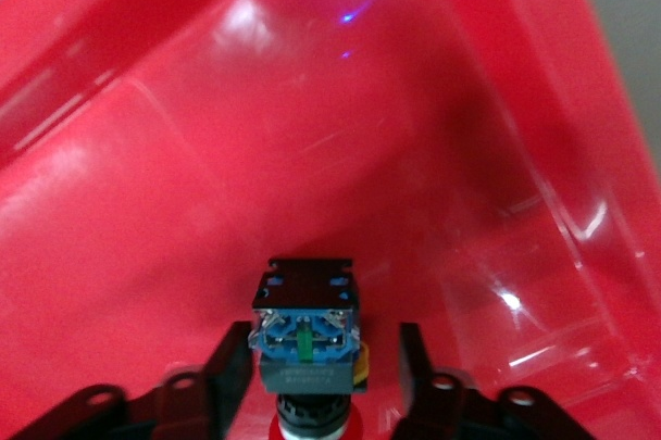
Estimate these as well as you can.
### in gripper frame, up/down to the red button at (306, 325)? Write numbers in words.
Up: two centimetres

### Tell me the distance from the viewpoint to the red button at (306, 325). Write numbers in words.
Fourteen centimetres

